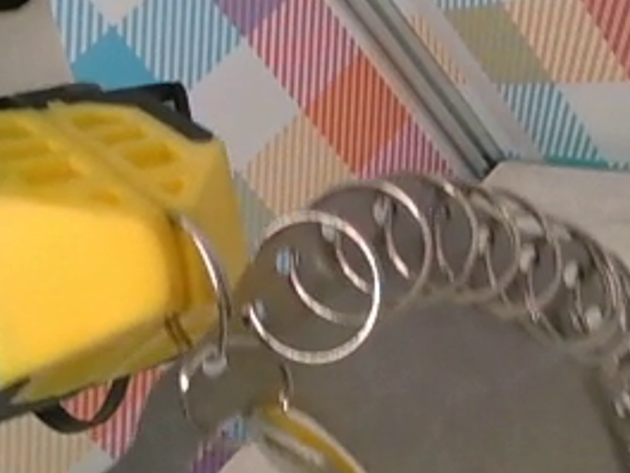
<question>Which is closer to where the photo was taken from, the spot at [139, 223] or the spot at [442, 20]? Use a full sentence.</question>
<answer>Of the spot at [139, 223] and the spot at [442, 20], the lower depth value goes to the spot at [139, 223].</answer>
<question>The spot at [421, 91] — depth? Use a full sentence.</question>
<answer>From where the picture was taken, the spot at [421, 91] is about 93 cm away.</answer>
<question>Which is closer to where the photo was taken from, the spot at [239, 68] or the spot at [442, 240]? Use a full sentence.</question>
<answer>When the spot at [239, 68] and the spot at [442, 240] are compared by distance to the camera, the closer is the spot at [442, 240].</answer>
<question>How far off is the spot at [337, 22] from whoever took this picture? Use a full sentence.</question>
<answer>The distance between the lens and the spot at [337, 22] is 90 cm.</answer>
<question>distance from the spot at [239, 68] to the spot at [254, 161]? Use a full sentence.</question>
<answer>The straight-line distance between the spot at [239, 68] and the spot at [254, 161] is 9 cm.</answer>
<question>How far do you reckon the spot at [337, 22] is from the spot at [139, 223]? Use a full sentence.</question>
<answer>The spot at [139, 223] lies at a distance from the spot at [337, 22] of about 78 cm.</answer>
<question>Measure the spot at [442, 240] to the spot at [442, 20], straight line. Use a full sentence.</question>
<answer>Taking depth into account, the spot at [442, 240] and the spot at [442, 20] are 73 cm apart.</answer>
